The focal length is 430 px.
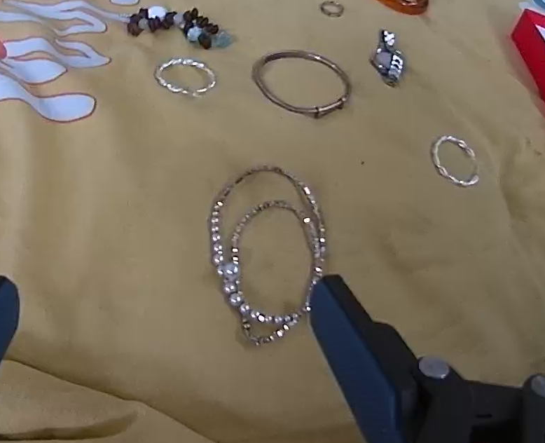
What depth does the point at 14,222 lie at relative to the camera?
0.19 meters

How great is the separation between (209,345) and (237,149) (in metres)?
0.11

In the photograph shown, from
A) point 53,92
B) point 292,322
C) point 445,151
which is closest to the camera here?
point 292,322

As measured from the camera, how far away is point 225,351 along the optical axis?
0.609 feet

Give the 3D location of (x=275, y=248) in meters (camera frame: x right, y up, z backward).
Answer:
(0.002, -0.013, -0.215)

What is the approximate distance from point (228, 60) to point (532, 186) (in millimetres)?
247

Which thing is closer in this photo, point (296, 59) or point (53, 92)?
point (53, 92)

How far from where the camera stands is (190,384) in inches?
6.91

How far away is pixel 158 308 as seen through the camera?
0.19 meters

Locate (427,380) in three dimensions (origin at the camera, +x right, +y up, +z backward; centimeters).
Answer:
(3.3, -3.2, -7.9)

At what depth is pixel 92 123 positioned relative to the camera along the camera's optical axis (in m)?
0.22

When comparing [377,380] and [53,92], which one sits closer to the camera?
[377,380]

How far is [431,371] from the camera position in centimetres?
8.2

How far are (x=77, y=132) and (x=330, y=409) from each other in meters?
0.20

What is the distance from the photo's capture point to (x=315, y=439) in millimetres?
175

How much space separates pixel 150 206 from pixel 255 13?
20.5 centimetres

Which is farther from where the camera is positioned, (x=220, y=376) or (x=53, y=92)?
(x=53, y=92)

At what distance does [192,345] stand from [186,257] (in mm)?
43

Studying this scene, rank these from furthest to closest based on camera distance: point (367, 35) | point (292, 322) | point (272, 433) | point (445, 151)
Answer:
point (367, 35) → point (445, 151) → point (292, 322) → point (272, 433)

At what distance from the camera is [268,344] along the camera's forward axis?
192 millimetres

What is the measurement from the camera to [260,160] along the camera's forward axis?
240 mm

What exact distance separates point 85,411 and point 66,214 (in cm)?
9.9

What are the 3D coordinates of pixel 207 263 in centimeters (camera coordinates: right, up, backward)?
(-3.0, -2.0, -20.3)
